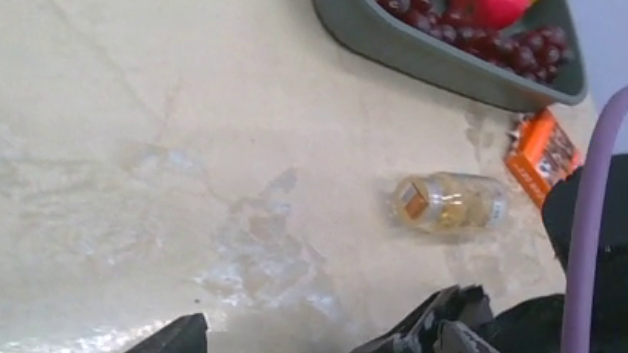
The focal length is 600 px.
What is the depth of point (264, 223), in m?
0.400
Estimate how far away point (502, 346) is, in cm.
30.4
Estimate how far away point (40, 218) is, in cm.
31.0
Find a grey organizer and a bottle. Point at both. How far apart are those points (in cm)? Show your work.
Grey organizer: at (349, 13), depth ~ 46.4 cm
Bottle: at (438, 203), depth ~ 45.3 cm
Offset in the image plane ~ 16.3 cm
Depth offset = 46.4 - 45.3 = 1.1 cm
Total distance = sqrt(offset in the image plane**2 + depth offset**2) = sqrt(16.3**2 + 1.1**2) = 16.3 cm
